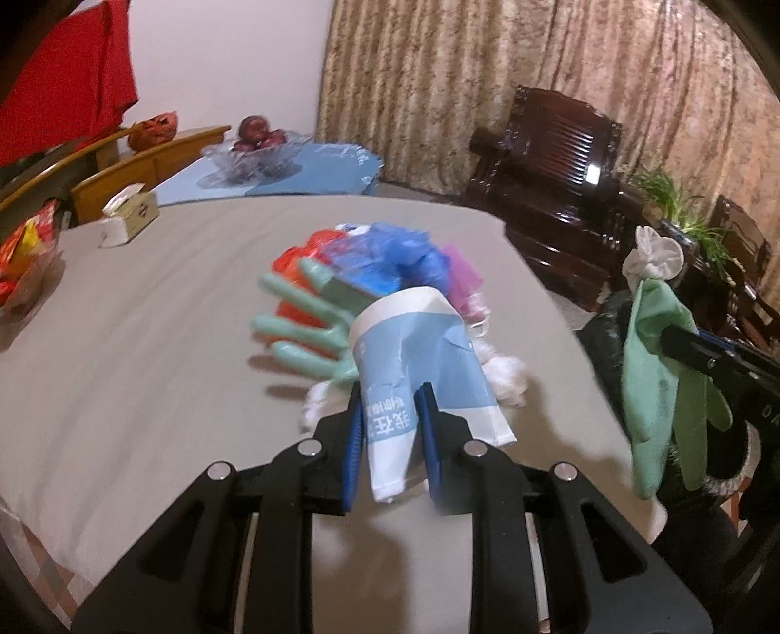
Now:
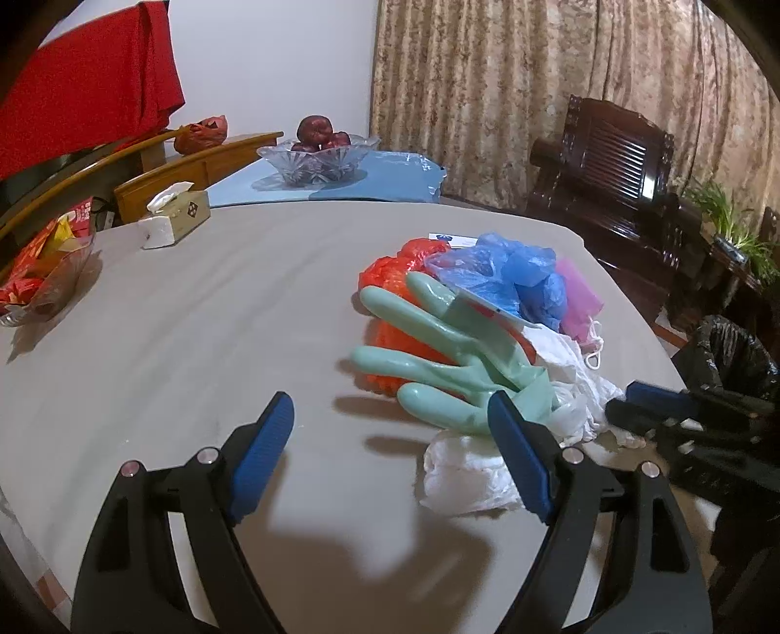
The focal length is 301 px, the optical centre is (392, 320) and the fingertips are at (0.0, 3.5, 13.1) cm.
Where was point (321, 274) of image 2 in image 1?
[247, 263]
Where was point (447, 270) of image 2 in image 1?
[340, 255]
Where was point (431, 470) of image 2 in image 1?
[306, 405]
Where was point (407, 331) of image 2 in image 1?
[294, 305]
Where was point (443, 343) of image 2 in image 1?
[318, 310]
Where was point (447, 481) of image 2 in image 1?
[317, 412]
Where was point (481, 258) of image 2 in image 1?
[369, 243]
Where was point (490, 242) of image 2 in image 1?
[379, 229]
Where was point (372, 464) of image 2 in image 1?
[270, 406]
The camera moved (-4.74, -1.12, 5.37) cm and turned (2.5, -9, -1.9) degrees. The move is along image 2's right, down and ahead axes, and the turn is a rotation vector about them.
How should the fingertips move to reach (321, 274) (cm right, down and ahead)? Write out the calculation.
Same point in image 1: (247, 263)
Lens distortion: too large to triangulate
Depth by eye ≈ 30.3 cm
Right of the camera ≈ -7.3 cm
Down from the camera ≈ -4.7 cm
From the fingertips = (right, down, depth) - fingertips = (-7.3, -4.7, 30.3) - (0.0, 3.5, 13.1) = (-7.3, -8.2, 17.2) cm
Between the fingers? no
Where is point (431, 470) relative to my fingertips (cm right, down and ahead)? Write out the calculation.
Same point in image 1: (306, 405)
Lens distortion: too large to triangulate
Depth by eye ≈ 13.4 cm
Right of the camera ≈ 1.9 cm
Down from the camera ≈ 7.4 cm
From the fingertips = (right, down, depth) - fingertips = (1.9, 7.4, 13.4) - (0.0, 3.5, 13.1) = (1.9, 3.9, 0.3) cm
Between the fingers? no
